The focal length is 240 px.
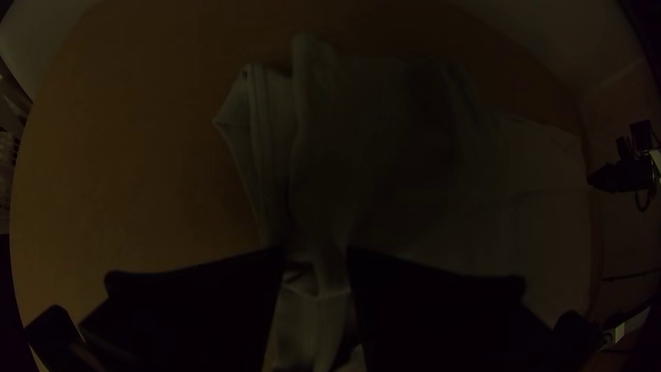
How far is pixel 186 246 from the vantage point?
0.125 metres

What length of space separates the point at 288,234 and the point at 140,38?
0.812 feet

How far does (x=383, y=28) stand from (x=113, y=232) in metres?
0.299

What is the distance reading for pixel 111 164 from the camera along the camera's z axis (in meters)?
0.125

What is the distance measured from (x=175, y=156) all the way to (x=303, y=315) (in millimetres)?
124

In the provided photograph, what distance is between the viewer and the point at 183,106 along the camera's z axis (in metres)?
0.147

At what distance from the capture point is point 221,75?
0.510 feet

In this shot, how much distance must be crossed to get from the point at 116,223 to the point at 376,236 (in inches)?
6.44

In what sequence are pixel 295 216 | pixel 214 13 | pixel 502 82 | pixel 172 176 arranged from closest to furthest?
1. pixel 295 216
2. pixel 172 176
3. pixel 214 13
4. pixel 502 82

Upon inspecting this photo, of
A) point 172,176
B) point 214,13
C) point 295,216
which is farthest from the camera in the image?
point 214,13

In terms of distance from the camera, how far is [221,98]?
0.493 feet

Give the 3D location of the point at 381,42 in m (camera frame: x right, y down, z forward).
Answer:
(0.064, -0.142, 0.193)

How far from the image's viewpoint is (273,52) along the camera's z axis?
0.168 metres

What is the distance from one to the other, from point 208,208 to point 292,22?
17.8 centimetres

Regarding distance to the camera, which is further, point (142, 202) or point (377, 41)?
point (377, 41)

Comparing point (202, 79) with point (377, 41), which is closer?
point (202, 79)

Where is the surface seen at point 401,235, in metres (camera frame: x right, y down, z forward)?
(0.045, 0.025, 0.117)

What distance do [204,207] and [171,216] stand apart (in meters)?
0.024

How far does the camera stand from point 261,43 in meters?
0.169

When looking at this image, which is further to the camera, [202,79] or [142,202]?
[202,79]

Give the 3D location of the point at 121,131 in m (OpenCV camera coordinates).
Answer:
(-0.149, -0.044, 0.133)

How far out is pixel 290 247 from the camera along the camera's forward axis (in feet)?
0.345

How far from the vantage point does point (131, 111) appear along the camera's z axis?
139 mm
